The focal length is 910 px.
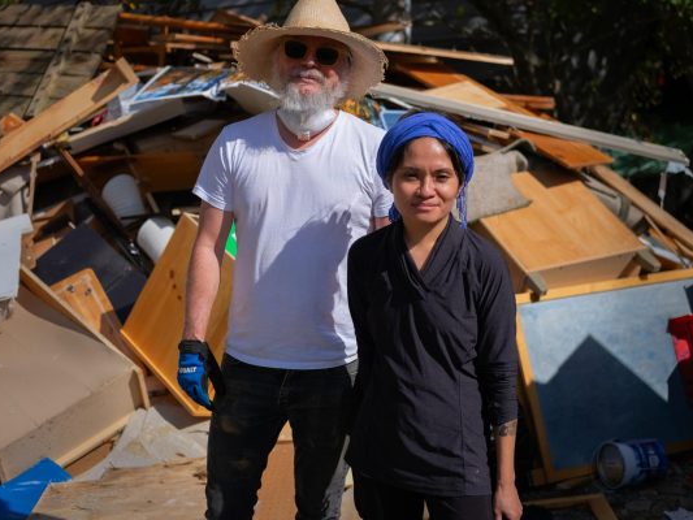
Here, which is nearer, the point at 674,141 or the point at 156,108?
the point at 156,108

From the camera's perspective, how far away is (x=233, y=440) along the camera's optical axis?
2621mm

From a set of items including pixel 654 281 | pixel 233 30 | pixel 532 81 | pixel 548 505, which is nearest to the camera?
pixel 548 505

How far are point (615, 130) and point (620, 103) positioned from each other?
0.31 meters

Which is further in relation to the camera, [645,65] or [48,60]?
[645,65]

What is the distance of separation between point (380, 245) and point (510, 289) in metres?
0.36

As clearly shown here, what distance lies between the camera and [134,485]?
374 centimetres

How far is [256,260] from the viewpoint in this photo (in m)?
2.59

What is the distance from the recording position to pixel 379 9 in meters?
8.07

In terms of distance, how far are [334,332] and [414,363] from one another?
0.40 m

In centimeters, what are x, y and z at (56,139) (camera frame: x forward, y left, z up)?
(596, 190, 79)

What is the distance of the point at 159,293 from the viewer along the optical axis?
483 centimetres

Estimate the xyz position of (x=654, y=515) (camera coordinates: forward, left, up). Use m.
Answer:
(3.96, -1.35, -1.12)

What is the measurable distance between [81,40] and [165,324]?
10.9ft

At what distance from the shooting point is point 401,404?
2.27 meters

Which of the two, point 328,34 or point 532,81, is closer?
point 328,34

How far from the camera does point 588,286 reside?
4.55m

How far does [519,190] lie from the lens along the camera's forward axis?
205 inches

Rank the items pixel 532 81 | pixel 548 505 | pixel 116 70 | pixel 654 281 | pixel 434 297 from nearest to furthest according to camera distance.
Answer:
pixel 434 297
pixel 548 505
pixel 654 281
pixel 116 70
pixel 532 81

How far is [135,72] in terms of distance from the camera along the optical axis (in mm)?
7040

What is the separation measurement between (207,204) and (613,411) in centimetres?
259

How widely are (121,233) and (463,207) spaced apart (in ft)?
13.1

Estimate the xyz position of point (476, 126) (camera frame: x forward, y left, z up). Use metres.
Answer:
(6.02, -0.87, 0.89)
